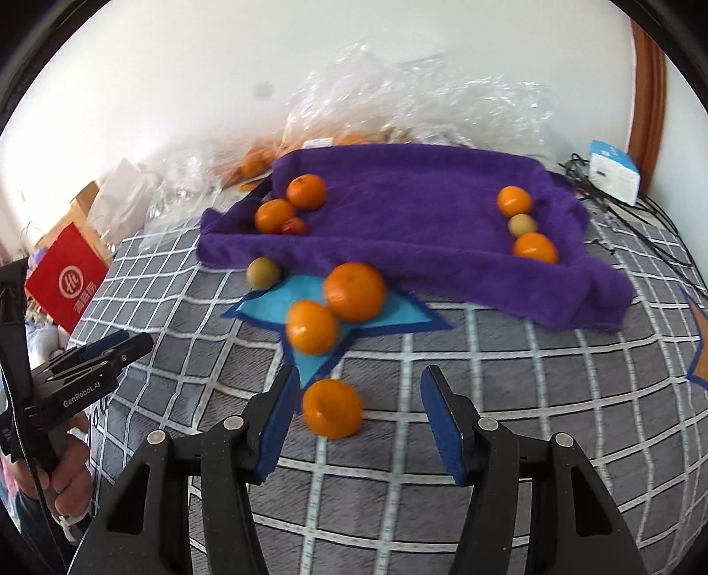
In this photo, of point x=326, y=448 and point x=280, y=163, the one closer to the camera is point x=326, y=448.
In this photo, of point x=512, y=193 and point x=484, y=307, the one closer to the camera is point x=484, y=307.
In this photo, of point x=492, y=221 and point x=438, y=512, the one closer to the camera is point x=438, y=512.
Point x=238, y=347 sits 18.3 cm from the camera.
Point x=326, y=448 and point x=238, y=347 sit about 9.8 cm from each other.
